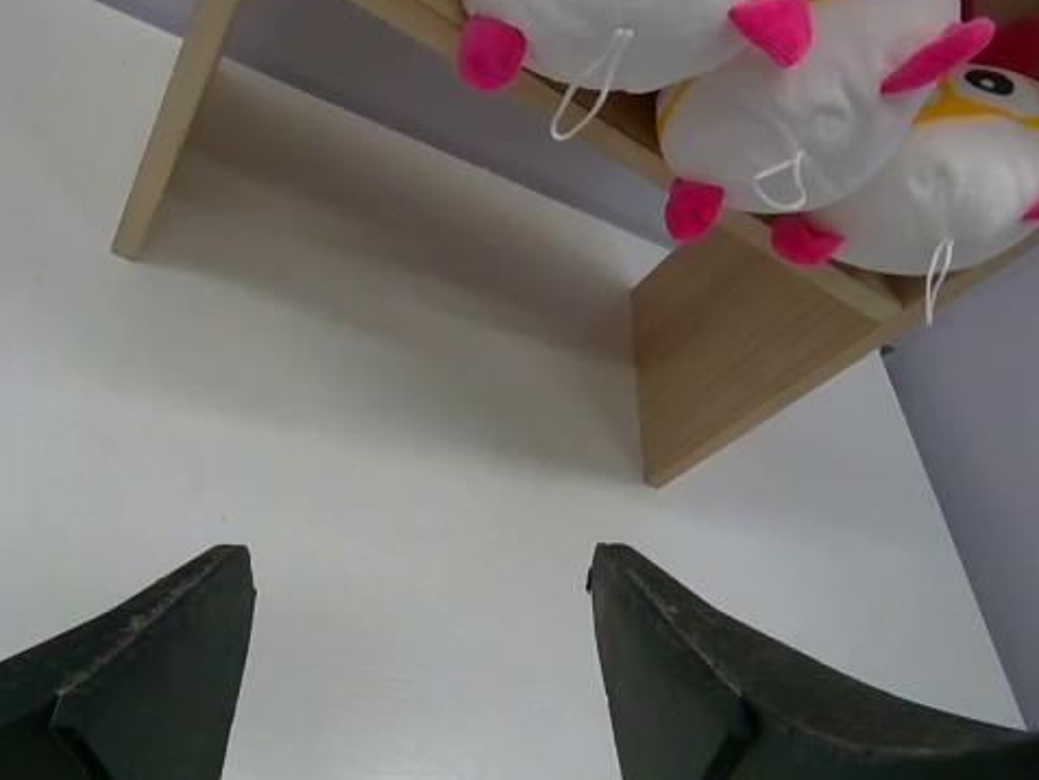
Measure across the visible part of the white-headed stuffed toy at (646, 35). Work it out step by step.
Physical size ≈ 13.0 cm
Edge pixels: (460, 35), (811, 35)
Size in the image = 811 - 460 = 351 px
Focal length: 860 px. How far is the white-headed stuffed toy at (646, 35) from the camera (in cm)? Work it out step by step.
Distance = focal length · physical size / size in the image = 860 · 13.0 / 351 = 31.9 cm
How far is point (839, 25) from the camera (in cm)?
32.0
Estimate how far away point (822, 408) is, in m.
0.812
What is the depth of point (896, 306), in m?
0.458
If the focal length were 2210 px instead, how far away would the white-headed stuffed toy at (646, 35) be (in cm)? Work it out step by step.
Distance = focal length · physical size / size in the image = 2210 · 13.0 / 351 = 81.9 cm
